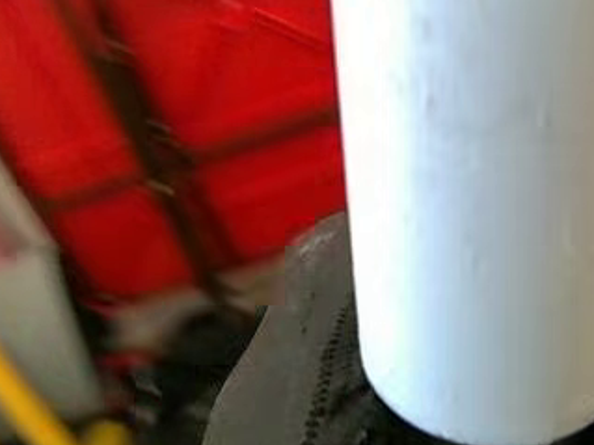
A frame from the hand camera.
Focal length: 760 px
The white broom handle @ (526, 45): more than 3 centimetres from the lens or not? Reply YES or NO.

YES

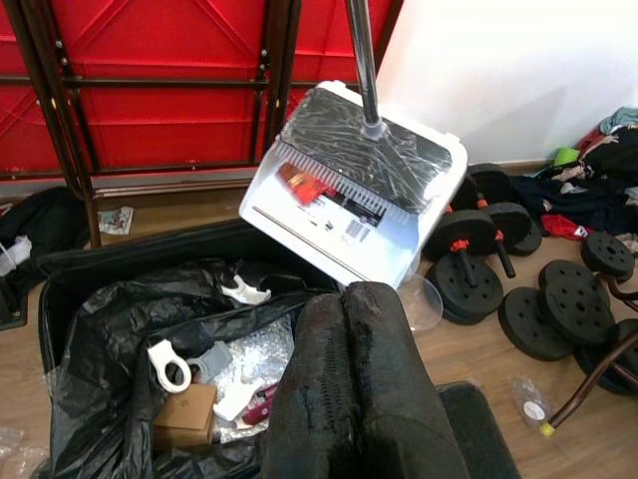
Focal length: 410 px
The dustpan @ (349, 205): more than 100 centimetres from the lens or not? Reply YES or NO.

NO

